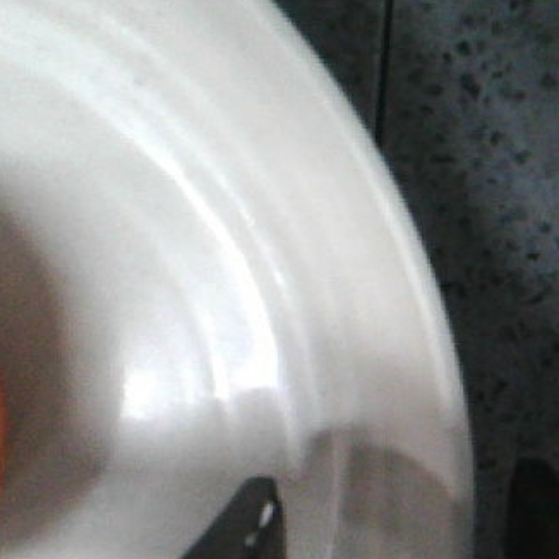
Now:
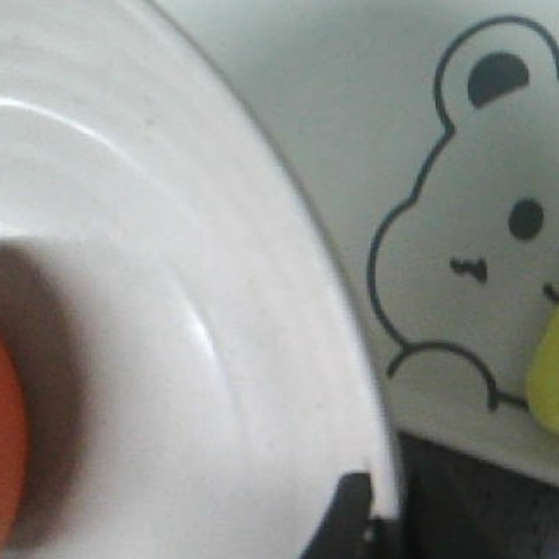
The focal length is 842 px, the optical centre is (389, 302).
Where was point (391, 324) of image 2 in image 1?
out of view
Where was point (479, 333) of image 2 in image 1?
out of view
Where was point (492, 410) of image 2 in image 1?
out of view
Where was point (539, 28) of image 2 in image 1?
out of view
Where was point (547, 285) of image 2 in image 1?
out of view
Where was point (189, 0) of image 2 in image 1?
out of view
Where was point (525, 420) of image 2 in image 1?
out of view
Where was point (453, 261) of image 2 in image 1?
out of view
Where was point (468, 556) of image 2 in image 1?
on the gripper
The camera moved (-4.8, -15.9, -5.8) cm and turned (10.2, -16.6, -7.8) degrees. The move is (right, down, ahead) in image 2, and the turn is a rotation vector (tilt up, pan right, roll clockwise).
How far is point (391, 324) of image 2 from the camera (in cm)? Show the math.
In image 1: out of view, so can't triangulate
Estimated depth ≈ 23.2 cm
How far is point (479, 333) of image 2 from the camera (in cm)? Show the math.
In image 1: out of view, so can't triangulate
Estimated depth ≈ 22.3 cm
